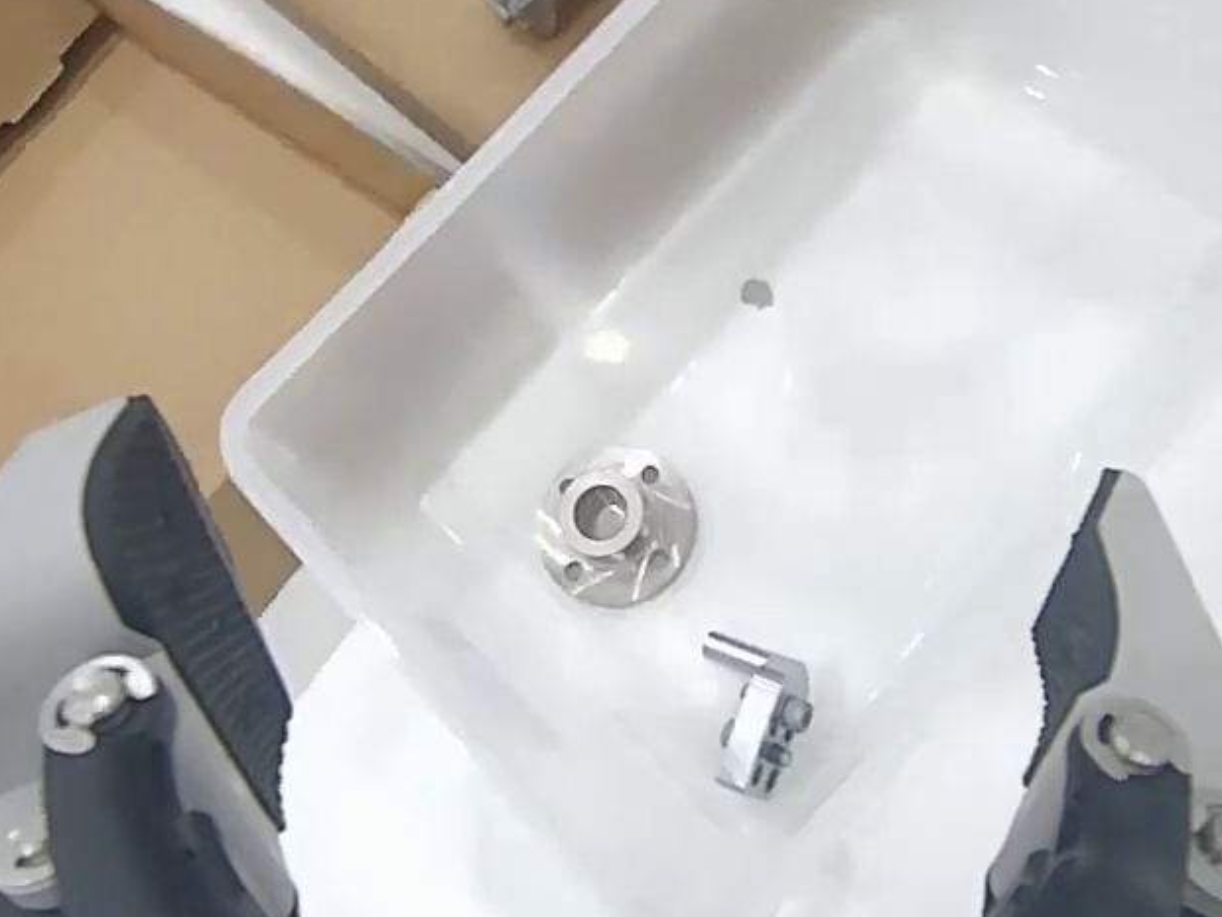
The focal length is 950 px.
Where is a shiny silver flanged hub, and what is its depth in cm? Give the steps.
Location: (615, 525)
Opposite edges: (543, 566), (688, 494)
Apparent size = sqrt((688 - 543)^2 + (566 - 494)^2) = 162 px
Real size ≈ 5.5 cm
Depth = focal length * real size / apparent size = 950 * 5.5 / 162 = 32.3 cm
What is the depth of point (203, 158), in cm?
42.6
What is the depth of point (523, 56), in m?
0.397
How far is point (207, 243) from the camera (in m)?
0.413
